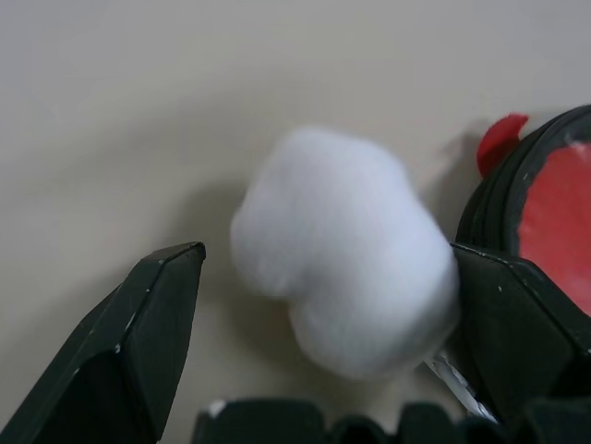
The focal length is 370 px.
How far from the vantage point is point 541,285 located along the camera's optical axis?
0.068 m

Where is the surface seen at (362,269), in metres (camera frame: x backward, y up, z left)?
(-0.079, -0.010, -0.014)

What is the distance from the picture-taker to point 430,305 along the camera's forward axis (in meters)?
0.081

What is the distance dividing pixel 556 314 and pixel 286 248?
5.3cm

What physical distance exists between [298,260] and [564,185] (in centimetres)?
9.7

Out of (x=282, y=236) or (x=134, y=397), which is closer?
(x=134, y=397)

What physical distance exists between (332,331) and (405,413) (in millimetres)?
27

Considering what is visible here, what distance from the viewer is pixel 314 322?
3.31 inches

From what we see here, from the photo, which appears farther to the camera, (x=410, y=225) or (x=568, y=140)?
(x=568, y=140)

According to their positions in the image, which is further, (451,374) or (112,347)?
(451,374)

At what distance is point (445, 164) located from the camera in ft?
0.467

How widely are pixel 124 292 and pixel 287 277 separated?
35 millimetres

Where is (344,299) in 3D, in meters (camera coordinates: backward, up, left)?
(-0.080, -0.016, -0.011)

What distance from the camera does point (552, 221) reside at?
11.5cm

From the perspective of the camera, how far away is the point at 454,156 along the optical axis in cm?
14.4

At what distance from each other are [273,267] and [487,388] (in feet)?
0.176

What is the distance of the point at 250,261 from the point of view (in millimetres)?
88

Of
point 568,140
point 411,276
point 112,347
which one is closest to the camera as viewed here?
point 112,347

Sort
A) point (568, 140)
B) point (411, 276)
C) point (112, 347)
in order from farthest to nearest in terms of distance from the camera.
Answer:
point (568, 140), point (411, 276), point (112, 347)

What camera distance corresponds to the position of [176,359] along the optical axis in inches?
3.03

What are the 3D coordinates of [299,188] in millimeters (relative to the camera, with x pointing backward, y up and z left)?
(-85, 8, -1)

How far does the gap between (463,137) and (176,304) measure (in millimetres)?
129

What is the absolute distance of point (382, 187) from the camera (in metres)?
0.083
